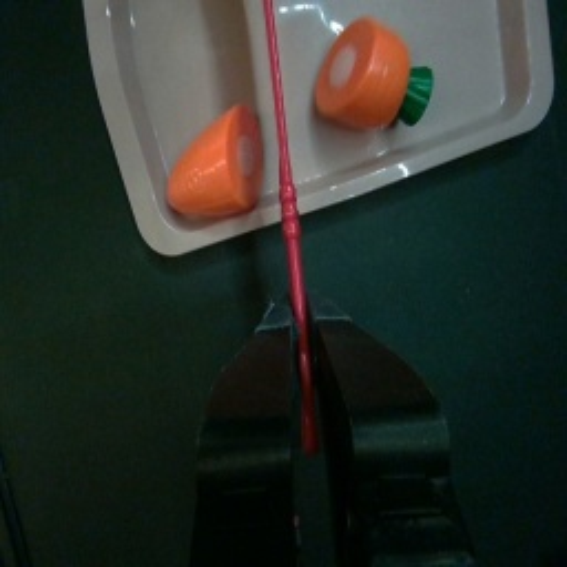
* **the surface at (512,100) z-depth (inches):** 7
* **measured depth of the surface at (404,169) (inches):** 7
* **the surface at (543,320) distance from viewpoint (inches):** 7
